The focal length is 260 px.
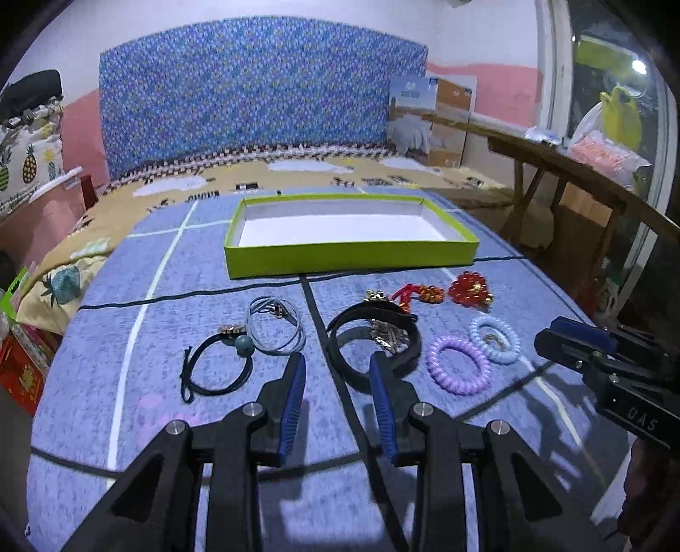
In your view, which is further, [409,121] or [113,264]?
[409,121]

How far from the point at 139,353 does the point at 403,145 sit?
1.552 metres

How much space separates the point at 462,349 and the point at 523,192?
2.908 ft

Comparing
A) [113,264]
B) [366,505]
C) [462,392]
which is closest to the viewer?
[366,505]

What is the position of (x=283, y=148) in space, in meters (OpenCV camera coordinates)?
(-0.286, -0.775, 1.243)

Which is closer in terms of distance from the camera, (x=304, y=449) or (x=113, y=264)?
(x=304, y=449)

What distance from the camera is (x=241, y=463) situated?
0.178 feet

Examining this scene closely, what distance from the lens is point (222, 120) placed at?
1.056 meters

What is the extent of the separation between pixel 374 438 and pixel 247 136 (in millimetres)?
1468

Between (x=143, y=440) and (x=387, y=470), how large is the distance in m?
0.144

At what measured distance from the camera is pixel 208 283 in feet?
0.759

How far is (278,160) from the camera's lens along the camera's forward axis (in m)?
1.064

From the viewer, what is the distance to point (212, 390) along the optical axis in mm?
146

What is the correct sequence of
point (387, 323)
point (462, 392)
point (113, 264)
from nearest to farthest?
point (462, 392)
point (387, 323)
point (113, 264)

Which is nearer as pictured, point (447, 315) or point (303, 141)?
point (447, 315)

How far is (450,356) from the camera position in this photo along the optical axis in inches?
7.14

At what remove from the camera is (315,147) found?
128.6 centimetres

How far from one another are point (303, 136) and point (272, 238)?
4.169ft

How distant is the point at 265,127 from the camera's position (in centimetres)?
117.3

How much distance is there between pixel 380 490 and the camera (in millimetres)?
103

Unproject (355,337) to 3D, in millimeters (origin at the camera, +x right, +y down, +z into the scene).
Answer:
(14, 34, 191)

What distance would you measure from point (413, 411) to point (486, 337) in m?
0.159

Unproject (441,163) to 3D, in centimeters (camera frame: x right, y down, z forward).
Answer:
(57.5, -70.4, 122.6)
